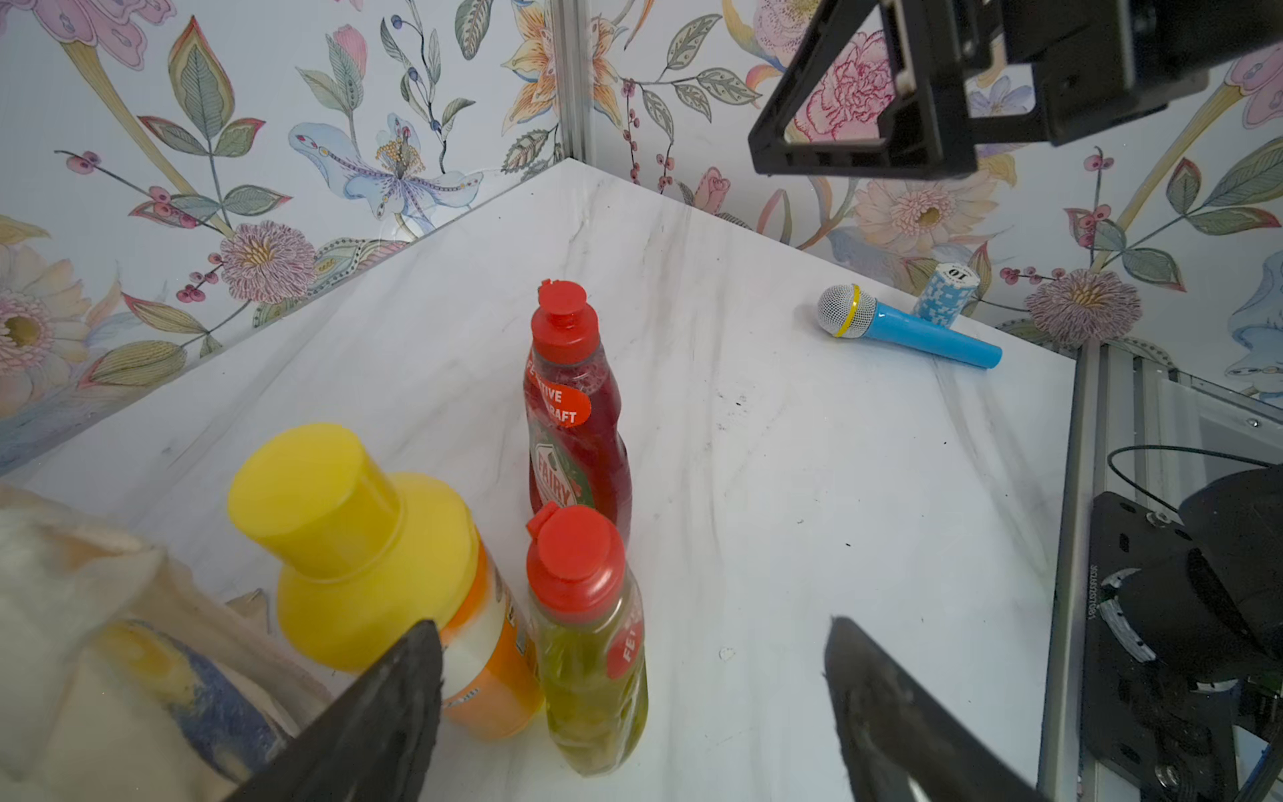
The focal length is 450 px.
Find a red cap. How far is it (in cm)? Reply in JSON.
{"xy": [563, 324], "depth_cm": 19.2}
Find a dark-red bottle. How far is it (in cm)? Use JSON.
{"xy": [572, 391], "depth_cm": 20.4}
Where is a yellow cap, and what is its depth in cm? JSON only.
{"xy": [314, 502], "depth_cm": 9.7}
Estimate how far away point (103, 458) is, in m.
0.370
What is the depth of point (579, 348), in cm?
19.6
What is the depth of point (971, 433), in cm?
40.8
